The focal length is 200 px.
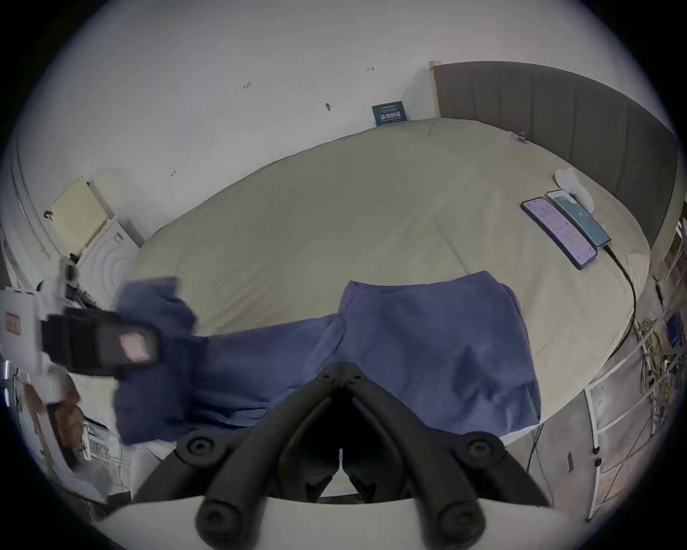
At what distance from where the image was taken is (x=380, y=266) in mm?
270

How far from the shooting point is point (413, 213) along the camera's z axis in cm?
31.7

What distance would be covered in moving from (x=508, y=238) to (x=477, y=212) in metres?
0.072

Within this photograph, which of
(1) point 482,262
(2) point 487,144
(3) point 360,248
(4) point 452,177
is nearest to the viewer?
(1) point 482,262

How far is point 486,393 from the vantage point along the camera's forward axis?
0.376 feet

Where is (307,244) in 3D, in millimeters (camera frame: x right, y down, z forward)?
(-62, -54, 342)

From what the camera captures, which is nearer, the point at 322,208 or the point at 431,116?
the point at 322,208

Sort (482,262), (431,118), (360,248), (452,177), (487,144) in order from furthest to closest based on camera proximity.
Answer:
(431,118) → (487,144) → (452,177) → (360,248) → (482,262)

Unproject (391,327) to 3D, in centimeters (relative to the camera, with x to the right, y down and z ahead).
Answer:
(4.3, 4.6, 17.4)

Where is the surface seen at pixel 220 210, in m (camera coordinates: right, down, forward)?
(-0.466, -0.244, 0.654)

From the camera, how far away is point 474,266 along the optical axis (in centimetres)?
22.8

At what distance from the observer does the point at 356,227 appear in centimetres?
33.5

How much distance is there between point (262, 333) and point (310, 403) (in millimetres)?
159

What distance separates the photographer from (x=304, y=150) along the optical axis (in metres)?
0.918

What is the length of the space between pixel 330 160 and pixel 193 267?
537 millimetres

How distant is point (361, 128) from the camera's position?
90.2cm

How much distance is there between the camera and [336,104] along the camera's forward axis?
31.42 inches

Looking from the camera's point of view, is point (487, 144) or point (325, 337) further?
point (487, 144)

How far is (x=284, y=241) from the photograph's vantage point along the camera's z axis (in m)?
0.368

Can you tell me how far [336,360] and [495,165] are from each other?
52.4 centimetres

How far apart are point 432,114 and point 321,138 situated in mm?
646

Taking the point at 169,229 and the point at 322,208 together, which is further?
the point at 169,229

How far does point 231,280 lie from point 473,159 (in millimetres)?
607
